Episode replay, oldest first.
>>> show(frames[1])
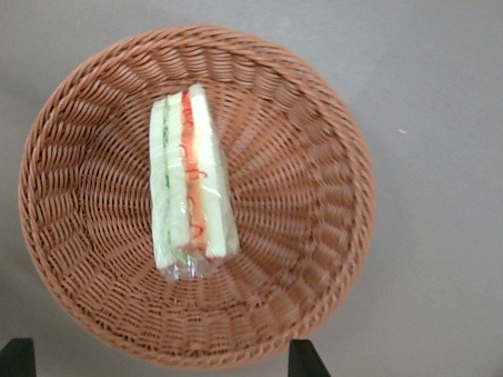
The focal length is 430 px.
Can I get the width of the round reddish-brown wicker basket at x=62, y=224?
Roughly 287 mm.
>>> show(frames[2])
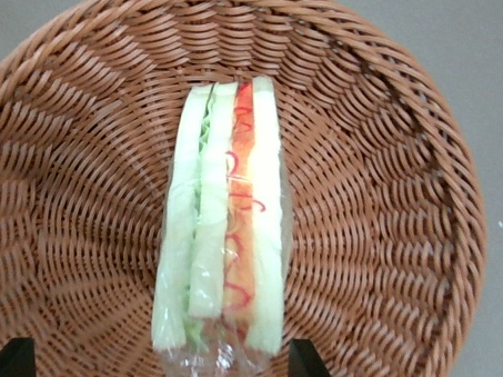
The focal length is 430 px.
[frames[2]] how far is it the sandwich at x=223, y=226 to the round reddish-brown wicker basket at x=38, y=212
Roughly 144 mm.
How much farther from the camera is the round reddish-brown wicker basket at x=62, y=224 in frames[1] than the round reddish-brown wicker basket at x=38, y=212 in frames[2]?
123 mm.
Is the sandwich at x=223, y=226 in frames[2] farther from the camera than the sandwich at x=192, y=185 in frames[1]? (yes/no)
No.
